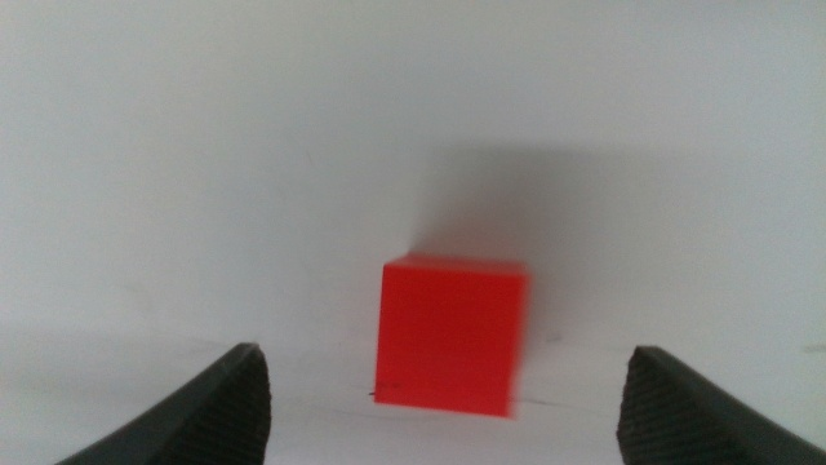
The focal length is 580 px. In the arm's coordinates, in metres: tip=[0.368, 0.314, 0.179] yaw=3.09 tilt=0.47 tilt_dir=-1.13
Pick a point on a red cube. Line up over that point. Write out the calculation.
Red cube: at (454, 299)
Going straight down, the gripper lands at: (488, 338)
Offset right in the image ≈ -0.011 m
Offset up in the image ≈ 0.012 m
Image right, in the arm's axes = (cos(yaw), sin(yaw)) = (cos(3.09), sin(3.09)) = (-0.999, 0.052)
Image up, in the arm's axes = (-sin(yaw), cos(yaw)) = (-0.052, -0.999)
Move = offset right × image right + offset up × image up = -0.011 × (-0.999, 0.052) + 0.012 × (-0.052, -0.999) = (0.010, -0.013) m
Target = tip + move = (0.368, 0.314) + (0.010, -0.013) = (0.378, 0.301) m
Length of the move = √(0.010² + (-0.013)²) = 0.016 m
Lined up before the move (within 0.02 m)? 0.016 < 0.02, so yes
